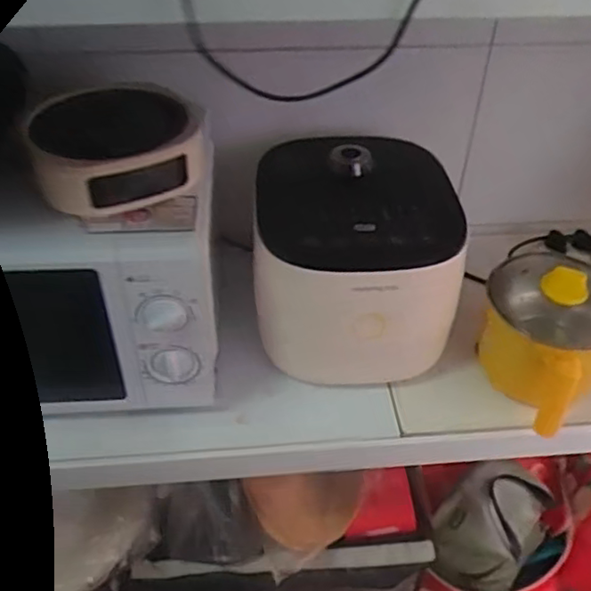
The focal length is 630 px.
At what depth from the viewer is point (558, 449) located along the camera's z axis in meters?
0.784

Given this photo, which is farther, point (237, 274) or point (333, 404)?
point (237, 274)

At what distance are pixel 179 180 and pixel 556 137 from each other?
65.7cm

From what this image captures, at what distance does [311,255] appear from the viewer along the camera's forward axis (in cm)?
68.0

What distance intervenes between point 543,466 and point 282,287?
37.14 inches

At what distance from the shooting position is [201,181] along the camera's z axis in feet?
2.260

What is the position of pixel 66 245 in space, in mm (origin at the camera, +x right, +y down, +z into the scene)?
(-228, -50, 627)

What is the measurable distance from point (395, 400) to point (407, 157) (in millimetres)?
314

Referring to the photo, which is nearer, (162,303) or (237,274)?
(162,303)

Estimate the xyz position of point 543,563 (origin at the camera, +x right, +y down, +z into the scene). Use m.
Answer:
(0.491, 0.532, 1.249)

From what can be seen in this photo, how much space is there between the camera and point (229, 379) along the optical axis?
2.726 ft

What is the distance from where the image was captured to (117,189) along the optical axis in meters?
0.614

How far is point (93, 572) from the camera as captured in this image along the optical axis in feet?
2.802

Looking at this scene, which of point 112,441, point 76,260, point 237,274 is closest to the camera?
point 76,260

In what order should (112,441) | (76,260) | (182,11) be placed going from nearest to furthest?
(182,11)
(76,260)
(112,441)

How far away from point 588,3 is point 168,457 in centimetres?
61.1

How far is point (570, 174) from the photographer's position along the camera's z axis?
1.051m

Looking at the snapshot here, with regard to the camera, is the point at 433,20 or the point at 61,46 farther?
the point at 61,46

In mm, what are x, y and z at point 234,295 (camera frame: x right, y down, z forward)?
(-106, 1, 1091)

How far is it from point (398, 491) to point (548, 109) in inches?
25.34

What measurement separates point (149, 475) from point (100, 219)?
31.0 cm

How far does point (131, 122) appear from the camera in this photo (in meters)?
0.716

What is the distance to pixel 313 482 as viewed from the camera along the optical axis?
940 mm
